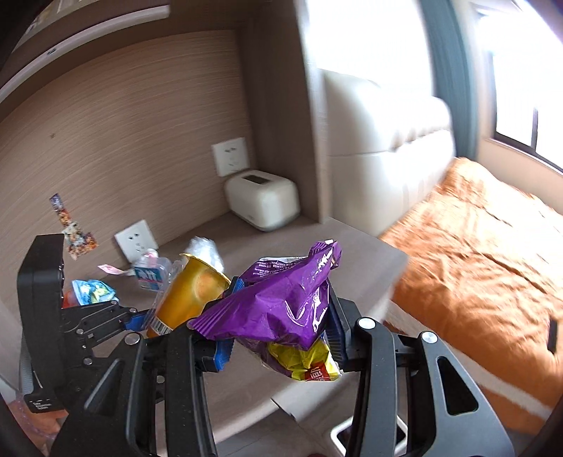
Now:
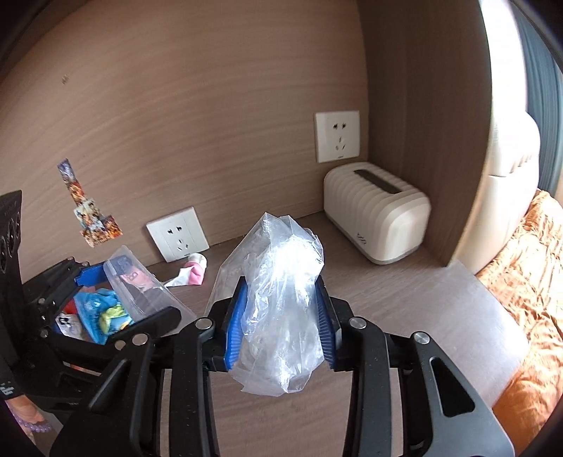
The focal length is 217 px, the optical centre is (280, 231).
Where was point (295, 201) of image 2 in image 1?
[210, 206]
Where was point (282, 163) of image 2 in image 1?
[196, 182]
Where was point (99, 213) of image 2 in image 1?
[81, 232]
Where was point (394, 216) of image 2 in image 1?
[263, 196]
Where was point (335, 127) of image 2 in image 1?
[227, 151]
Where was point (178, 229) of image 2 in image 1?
[136, 235]
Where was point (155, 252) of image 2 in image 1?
[121, 256]
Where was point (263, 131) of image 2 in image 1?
[181, 163]
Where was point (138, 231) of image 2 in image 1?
[109, 242]
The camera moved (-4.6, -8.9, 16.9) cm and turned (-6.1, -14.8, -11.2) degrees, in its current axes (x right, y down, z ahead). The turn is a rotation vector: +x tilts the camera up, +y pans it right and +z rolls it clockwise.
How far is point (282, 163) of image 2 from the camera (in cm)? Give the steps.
Same point in image 1: (196, 182)
Lens distortion: too large to triangulate
Depth ~ 32.9 cm
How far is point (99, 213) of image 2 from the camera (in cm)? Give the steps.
Same point in image 1: (81, 232)
Lens distortion: too large to triangulate
Depth ~ 25.8 cm
